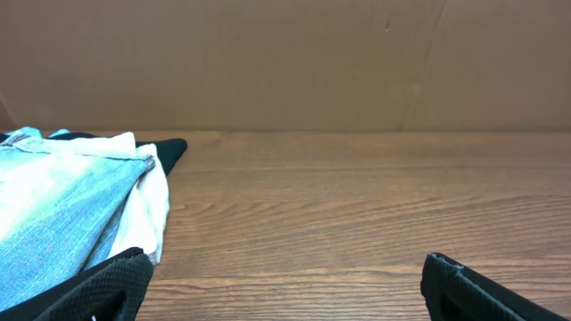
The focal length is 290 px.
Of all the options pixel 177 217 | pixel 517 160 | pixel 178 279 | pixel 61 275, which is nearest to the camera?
pixel 61 275

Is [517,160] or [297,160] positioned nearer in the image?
[297,160]

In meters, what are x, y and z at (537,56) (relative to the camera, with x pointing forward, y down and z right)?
(0.612, -0.224, 0.536)

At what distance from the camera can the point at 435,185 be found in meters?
0.468

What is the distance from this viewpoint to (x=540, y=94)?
66.7 centimetres

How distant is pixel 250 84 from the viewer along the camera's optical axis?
56.4 cm

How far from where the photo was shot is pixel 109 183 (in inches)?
12.73

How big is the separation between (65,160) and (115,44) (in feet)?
0.816

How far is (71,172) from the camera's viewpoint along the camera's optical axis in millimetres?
333

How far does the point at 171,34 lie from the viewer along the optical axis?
1.641 ft

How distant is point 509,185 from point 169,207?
0.542 metres

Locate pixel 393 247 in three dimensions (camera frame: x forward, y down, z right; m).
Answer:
(0.342, 0.102, 0.126)

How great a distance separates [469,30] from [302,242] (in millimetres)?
532

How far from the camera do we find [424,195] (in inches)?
17.35

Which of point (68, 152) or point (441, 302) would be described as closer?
point (441, 302)

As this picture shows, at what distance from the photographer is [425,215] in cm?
39.9

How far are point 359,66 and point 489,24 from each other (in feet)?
0.863

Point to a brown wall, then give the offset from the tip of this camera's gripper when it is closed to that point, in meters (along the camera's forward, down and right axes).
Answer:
[285, 61], offset (0.450, -0.221, 0.000)
